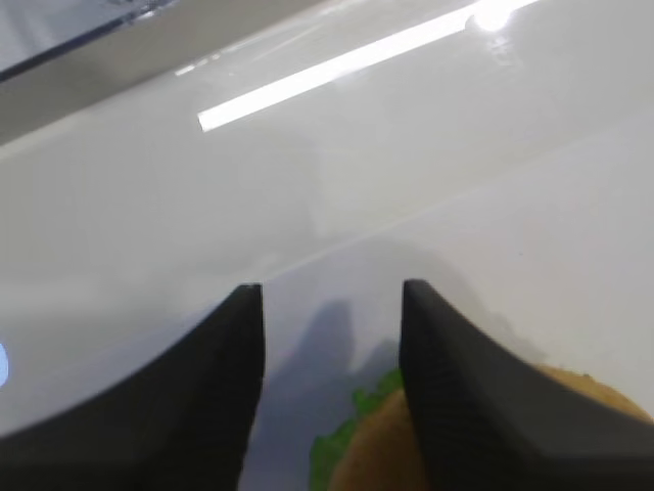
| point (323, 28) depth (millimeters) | 159 |
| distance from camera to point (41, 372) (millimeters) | 170 |
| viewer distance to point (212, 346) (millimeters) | 87 |
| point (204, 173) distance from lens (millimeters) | 163 |
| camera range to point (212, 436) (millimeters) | 75 |
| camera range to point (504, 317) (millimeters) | 168 |
